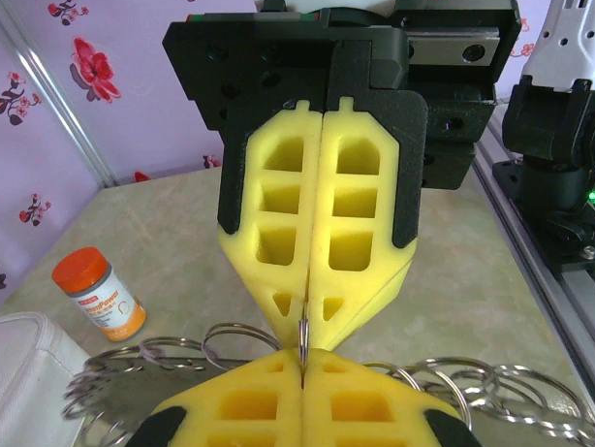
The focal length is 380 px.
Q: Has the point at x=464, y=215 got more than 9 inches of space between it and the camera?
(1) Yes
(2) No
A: (1)
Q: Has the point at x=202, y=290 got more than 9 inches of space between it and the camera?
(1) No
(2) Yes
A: (2)
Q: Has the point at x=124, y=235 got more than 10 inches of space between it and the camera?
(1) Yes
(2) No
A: (1)
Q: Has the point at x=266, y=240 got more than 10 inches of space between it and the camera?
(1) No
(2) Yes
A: (1)
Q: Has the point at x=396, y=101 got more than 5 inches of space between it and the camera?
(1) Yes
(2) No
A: (2)
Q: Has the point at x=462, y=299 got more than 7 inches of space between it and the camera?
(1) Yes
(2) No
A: (1)
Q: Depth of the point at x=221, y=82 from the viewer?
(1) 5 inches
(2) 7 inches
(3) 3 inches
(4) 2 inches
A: (1)
